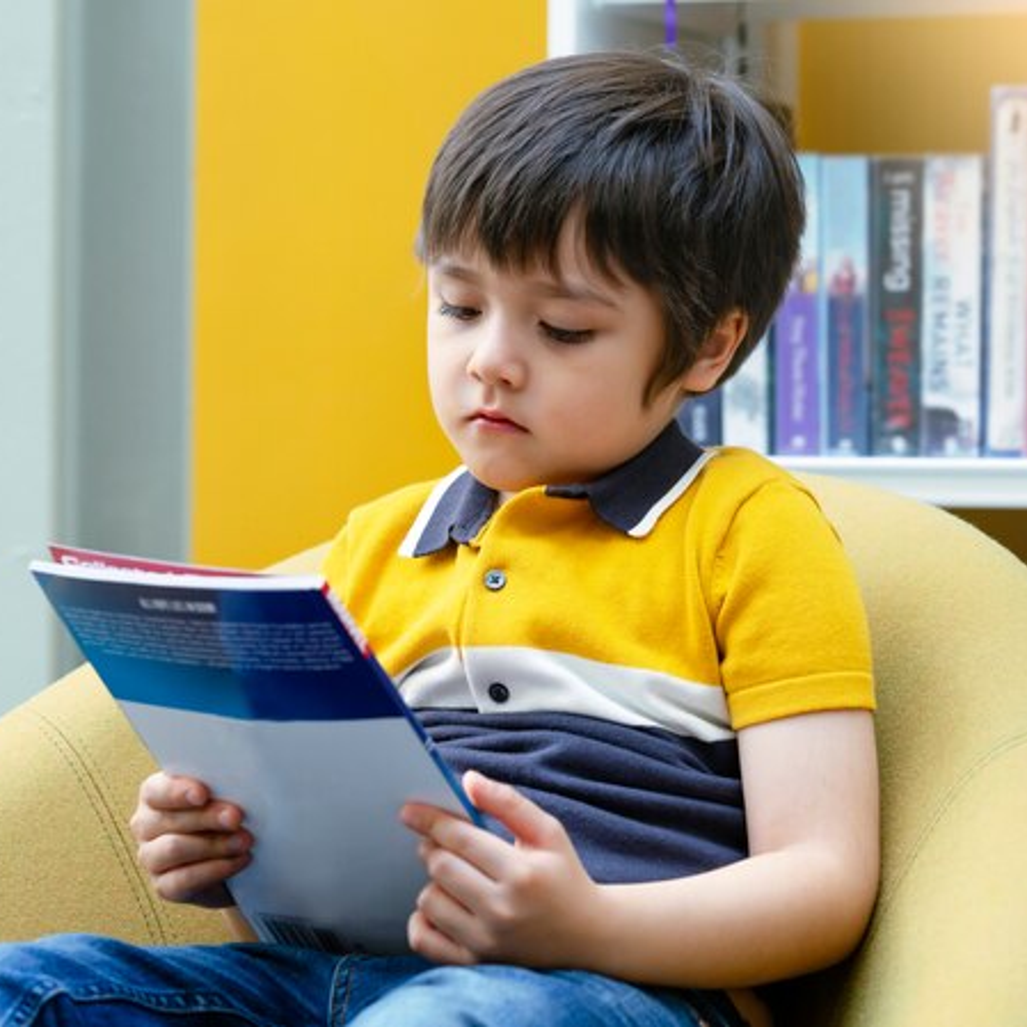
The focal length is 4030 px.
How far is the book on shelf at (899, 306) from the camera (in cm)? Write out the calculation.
Edge pixels: (895, 159), (895, 454)
Physical size ≈ 19.4 cm
Apparent size = 454 - 159 = 295 px
Distance = focal length * physical size / apparent size = 4030 * 19.4 / 295 = 265.0 cm
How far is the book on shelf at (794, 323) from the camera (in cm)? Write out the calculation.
Edge pixels: (800, 158), (800, 456)
Physical size ≈ 19.6 cm
Apparent size = 456 - 158 = 298 px
Distance = focal length * physical size / apparent size = 4030 * 19.6 / 298 = 265.1 cm
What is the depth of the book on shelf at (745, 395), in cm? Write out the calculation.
Edge pixels: (763, 338), (762, 454)
Physical size ≈ 7.6 cm
Apparent size = sqrt((763 - 762)^2 + (454 - 338)^2) = 116 px
Distance = focal length * physical size / apparent size = 4030 * 7.6 / 116 = 264.0 cm
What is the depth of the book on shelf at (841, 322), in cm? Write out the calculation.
Edge pixels: (845, 157), (843, 454)
Physical size ≈ 19.5 cm
Apparent size = sqrt((845 - 843)^2 + (454 - 157)^2) = 297 px
Distance = focal length * physical size / apparent size = 4030 * 19.5 / 297 = 264.6 cm
